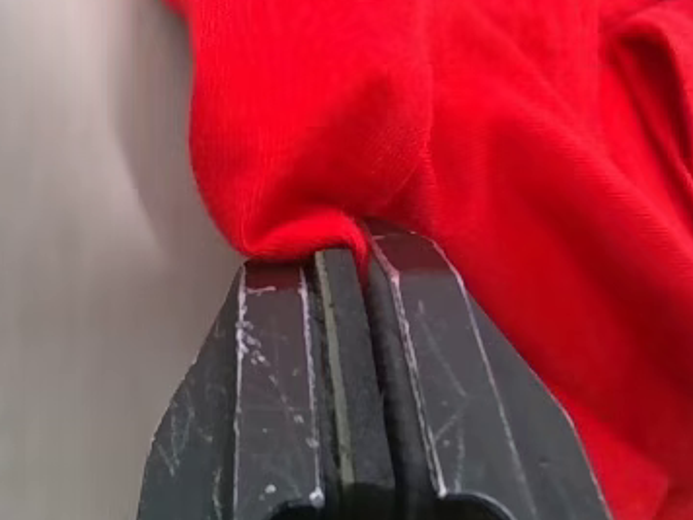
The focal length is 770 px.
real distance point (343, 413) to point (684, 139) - 5.3 in
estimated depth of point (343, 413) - 2.5 in
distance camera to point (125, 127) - 4.0 in
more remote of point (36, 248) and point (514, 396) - point (36, 248)
